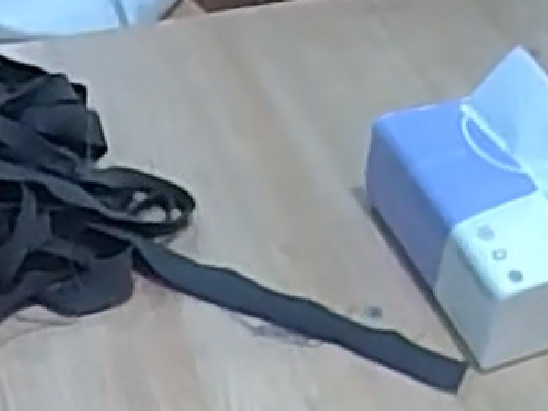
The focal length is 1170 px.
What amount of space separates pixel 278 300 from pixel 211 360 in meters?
0.045

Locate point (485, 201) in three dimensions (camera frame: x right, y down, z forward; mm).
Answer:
(93, -2, 517)

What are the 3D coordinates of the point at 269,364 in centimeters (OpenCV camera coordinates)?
(-0.2, 7.0, 51.3)

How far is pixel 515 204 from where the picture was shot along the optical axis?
51.3cm

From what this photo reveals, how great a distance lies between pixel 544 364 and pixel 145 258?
7.37 inches

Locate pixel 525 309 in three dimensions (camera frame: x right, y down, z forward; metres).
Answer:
(0.107, 0.044, 0.500)

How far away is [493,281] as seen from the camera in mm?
491

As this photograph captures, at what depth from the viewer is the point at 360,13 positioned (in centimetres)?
70.8

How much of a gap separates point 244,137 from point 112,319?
14.3cm

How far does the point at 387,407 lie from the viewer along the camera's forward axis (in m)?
0.506

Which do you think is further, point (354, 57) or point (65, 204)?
point (354, 57)

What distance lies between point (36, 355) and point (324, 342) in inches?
5.01

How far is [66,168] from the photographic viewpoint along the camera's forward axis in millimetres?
531

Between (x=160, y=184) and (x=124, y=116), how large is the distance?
0.068 m

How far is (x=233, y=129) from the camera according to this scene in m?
0.624

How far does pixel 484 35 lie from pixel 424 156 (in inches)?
7.24

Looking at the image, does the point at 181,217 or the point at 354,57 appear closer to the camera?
the point at 181,217

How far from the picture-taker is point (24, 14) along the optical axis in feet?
2.389

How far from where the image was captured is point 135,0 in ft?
2.412

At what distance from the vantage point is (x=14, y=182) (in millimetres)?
516
